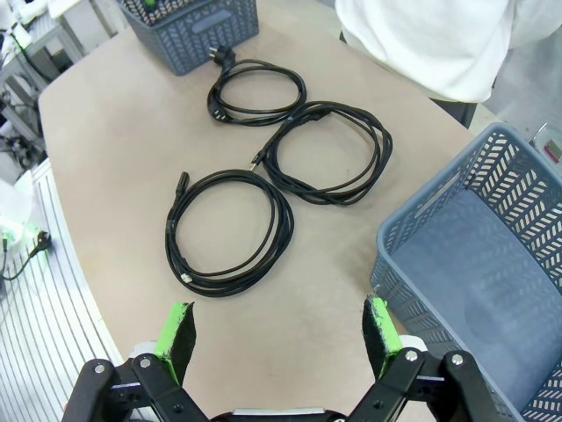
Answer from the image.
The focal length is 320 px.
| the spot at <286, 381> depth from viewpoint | 0.322 m |
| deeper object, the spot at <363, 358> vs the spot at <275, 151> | The spot at <275, 151> |
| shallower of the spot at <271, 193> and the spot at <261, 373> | The spot at <261, 373> |
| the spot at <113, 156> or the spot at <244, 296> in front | The spot at <244, 296> |
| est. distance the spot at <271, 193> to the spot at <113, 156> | 0.299 m |
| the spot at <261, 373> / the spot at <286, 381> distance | 0.031 m |
